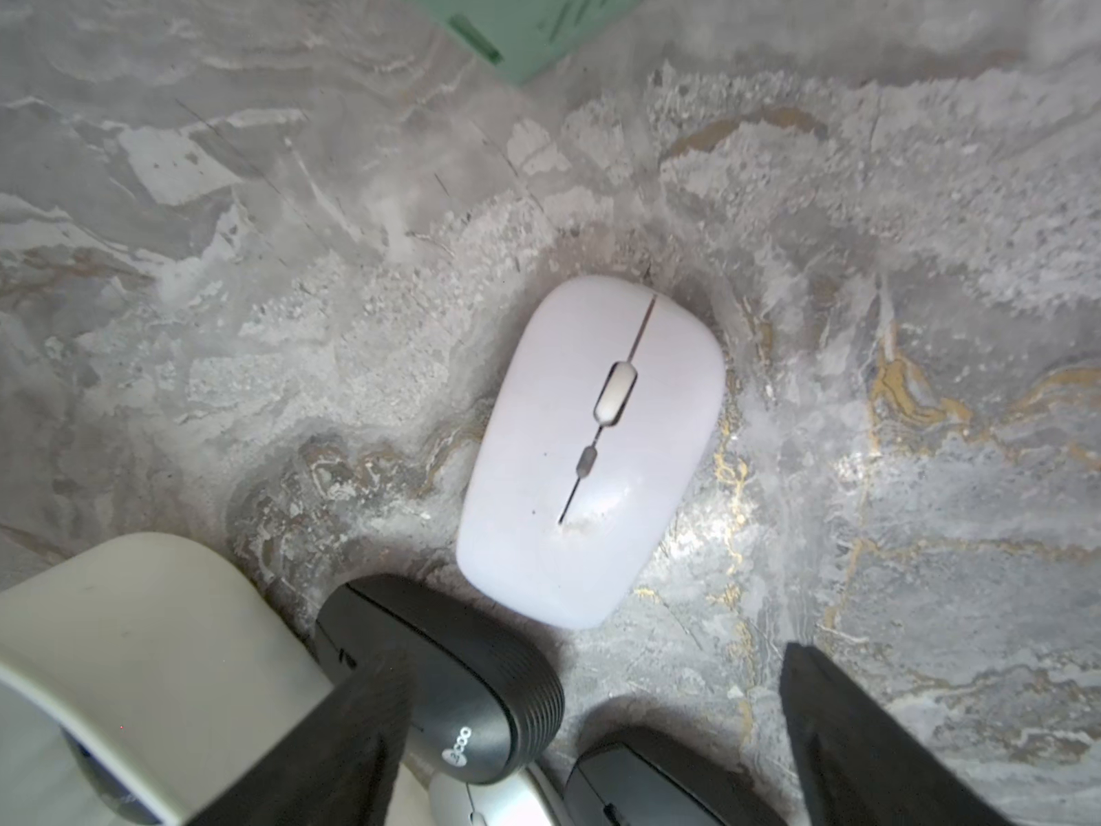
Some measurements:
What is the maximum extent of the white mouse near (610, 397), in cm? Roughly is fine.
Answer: 10 cm
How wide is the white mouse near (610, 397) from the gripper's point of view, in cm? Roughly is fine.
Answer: 6 cm
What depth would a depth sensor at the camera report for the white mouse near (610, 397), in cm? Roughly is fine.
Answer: 12 cm
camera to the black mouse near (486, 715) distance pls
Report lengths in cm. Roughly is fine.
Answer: 16 cm
